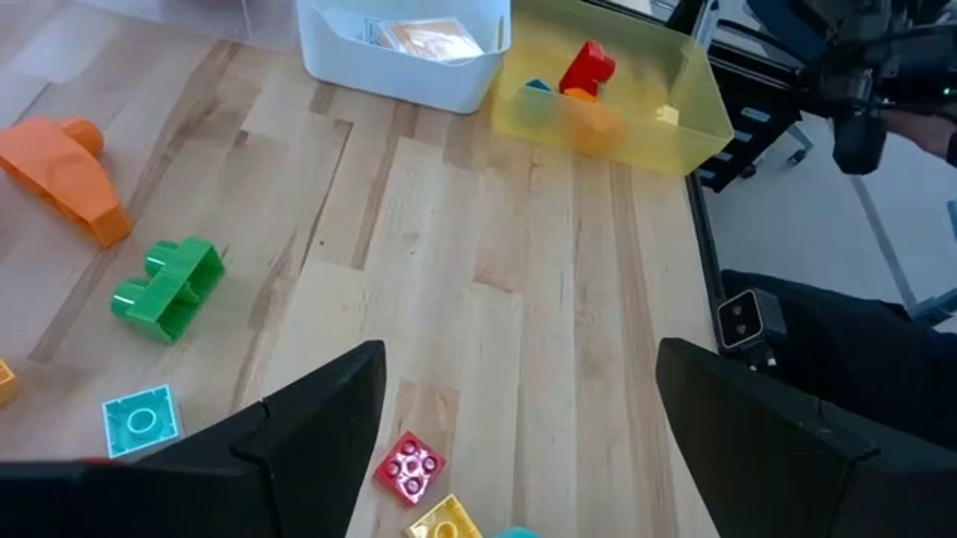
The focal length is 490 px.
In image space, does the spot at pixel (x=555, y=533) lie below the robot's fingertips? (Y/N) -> Y.
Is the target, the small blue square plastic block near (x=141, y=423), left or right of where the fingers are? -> Looks like left.
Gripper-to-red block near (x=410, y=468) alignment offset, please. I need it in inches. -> Jog 2.2 in left and 6.2 in down.
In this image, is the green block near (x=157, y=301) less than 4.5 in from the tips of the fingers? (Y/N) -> N
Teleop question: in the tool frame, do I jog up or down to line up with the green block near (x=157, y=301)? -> Move the gripper down.
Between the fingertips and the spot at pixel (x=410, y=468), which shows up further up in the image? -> In the image, the fingertips appear further up.
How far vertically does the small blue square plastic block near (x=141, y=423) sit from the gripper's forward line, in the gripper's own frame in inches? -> Shift 4.5 in down to line up.
